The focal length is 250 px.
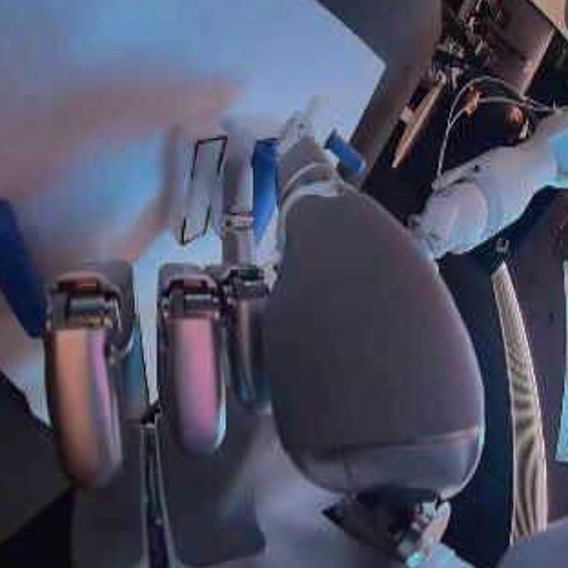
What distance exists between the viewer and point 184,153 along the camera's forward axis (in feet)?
0.33

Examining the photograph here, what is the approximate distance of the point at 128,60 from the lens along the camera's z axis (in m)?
0.06

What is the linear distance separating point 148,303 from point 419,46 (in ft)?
1.69

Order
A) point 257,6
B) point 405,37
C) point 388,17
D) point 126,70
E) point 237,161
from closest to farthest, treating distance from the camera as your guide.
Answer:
point 126,70 < point 257,6 < point 237,161 < point 388,17 < point 405,37

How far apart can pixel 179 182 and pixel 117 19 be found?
2.68 inches

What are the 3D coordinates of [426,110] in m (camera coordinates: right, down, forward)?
(0.963, -0.890, 1.286)

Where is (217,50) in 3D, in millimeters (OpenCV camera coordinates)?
(-29, -79, 82)

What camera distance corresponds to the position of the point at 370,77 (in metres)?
0.23

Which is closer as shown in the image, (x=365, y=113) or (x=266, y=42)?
(x=266, y=42)

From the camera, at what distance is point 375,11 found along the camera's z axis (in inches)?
5.86

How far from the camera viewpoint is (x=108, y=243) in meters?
0.10

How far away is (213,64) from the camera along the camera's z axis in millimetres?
86

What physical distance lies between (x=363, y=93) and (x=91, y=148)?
274 millimetres

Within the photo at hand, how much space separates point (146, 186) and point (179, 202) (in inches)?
0.75

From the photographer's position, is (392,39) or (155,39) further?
(392,39)

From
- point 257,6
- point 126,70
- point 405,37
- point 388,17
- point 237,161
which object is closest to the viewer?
point 126,70

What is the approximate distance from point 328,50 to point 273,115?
5.9 centimetres

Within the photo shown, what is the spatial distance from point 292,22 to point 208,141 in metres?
0.07

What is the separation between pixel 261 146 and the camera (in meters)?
0.12

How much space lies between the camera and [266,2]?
0.267ft

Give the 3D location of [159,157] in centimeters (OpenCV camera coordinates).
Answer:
(-5.7, -4.5, 9.6)

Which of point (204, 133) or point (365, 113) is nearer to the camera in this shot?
point (204, 133)

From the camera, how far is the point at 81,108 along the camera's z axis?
0.06m
